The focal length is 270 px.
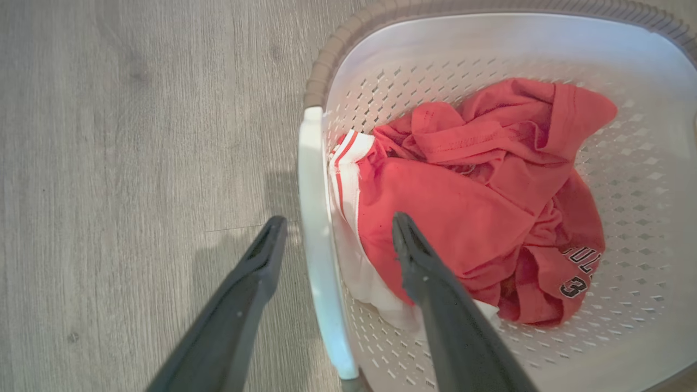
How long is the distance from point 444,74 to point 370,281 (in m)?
0.174

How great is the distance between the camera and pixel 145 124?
260 mm

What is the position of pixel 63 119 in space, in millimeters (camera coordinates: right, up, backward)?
(-282, 69, -252)

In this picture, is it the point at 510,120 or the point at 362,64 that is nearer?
the point at 362,64

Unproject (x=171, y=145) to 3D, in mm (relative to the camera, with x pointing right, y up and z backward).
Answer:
(-173, 43, -261)

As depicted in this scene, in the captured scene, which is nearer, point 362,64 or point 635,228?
point 362,64

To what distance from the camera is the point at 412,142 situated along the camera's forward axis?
0.237 metres

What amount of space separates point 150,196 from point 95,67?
15.2 cm

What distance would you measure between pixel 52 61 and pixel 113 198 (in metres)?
0.167

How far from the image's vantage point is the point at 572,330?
196mm

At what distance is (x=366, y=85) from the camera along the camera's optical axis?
0.182 metres

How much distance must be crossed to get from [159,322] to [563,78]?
416 mm

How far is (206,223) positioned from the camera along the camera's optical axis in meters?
0.255

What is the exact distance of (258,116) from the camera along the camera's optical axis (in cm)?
27.7

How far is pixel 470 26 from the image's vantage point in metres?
0.158

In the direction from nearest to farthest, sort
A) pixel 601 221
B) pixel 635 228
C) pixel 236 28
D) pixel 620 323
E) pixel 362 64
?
1. pixel 362 64
2. pixel 620 323
3. pixel 635 228
4. pixel 601 221
5. pixel 236 28

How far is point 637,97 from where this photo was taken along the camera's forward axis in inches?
8.06

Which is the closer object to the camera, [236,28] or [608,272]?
[608,272]

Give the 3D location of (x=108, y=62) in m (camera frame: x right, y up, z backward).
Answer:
(-0.247, 0.130, -0.266)

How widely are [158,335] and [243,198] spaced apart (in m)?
0.144

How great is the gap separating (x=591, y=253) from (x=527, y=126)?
13.9cm

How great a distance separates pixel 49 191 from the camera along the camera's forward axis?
0.240 m

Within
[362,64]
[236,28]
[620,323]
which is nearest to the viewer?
[362,64]
